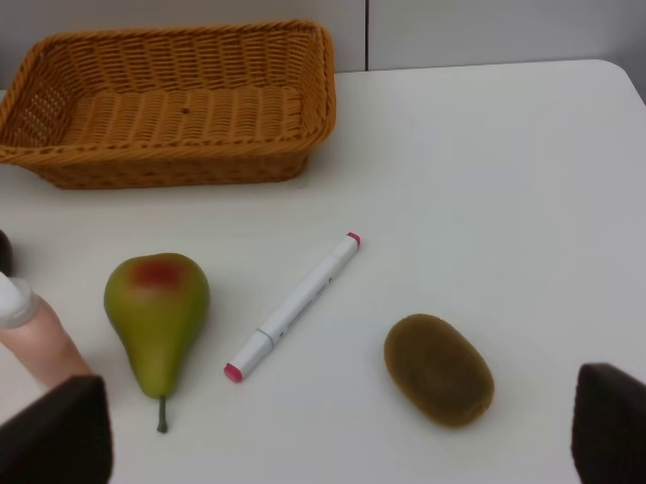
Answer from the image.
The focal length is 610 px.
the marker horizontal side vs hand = left
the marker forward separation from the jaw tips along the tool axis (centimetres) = 29.7
